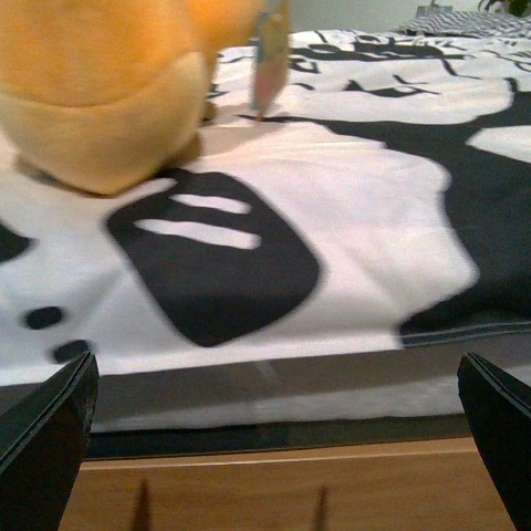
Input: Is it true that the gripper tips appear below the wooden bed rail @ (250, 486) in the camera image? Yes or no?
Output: no
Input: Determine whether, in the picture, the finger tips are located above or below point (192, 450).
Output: above
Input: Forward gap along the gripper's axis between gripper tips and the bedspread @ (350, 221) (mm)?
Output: 96 millimetres
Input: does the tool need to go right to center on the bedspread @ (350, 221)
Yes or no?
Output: yes
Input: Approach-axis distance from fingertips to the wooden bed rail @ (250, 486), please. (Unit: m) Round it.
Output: 0.05 metres
